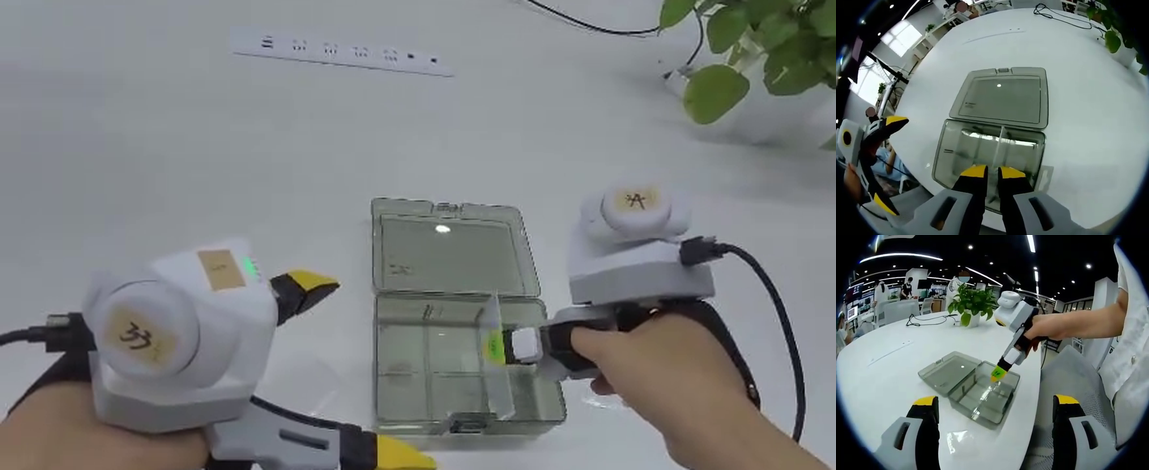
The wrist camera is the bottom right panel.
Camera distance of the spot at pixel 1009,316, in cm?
19.2
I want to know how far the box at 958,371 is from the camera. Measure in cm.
27.2
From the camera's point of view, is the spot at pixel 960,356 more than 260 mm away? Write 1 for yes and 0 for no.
1
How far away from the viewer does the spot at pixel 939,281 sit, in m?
3.944
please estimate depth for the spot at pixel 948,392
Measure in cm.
18.5
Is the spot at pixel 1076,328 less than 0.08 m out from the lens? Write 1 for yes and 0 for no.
0
